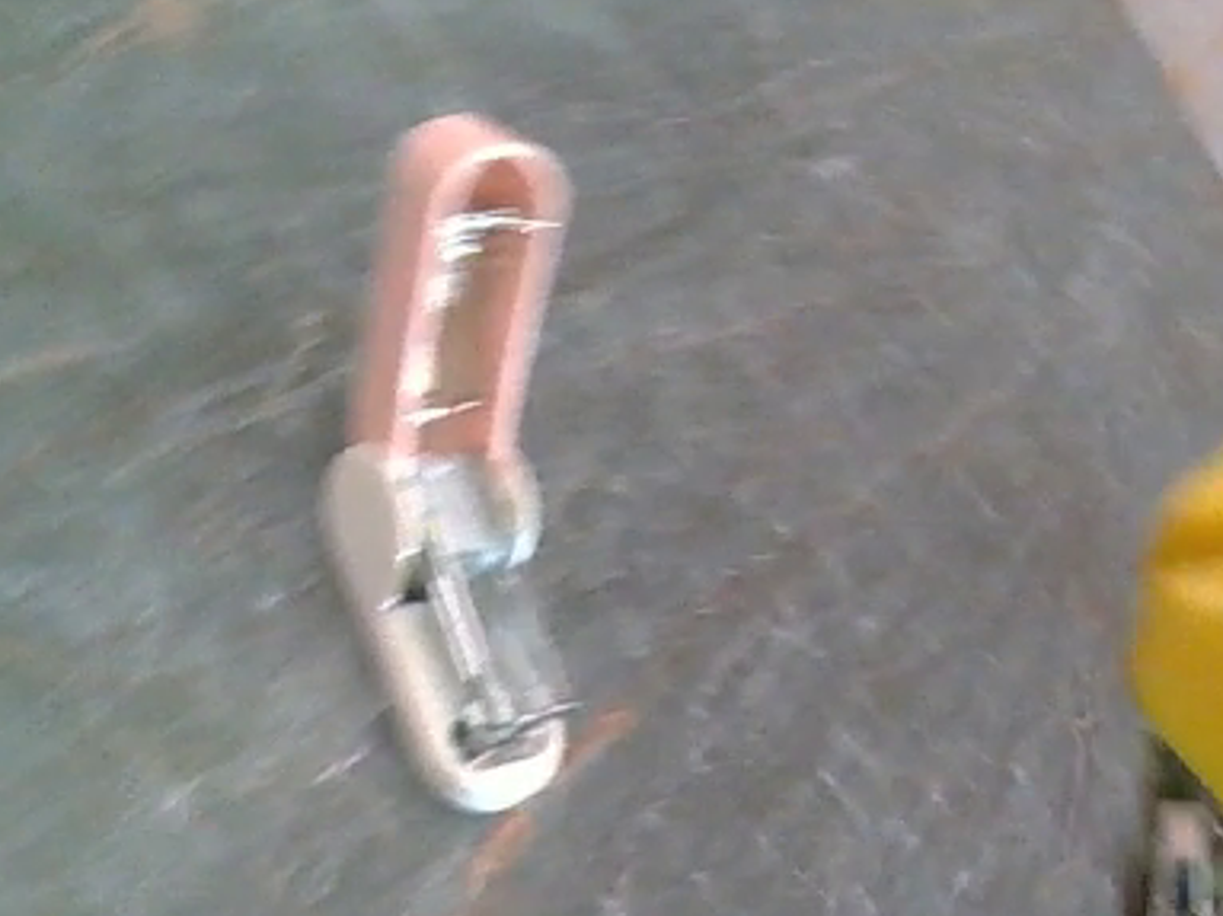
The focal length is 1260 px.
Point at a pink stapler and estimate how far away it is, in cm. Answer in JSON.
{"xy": [432, 502], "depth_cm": 21.7}
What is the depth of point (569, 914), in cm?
22.7
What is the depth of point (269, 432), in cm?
22.7
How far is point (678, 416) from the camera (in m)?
0.30
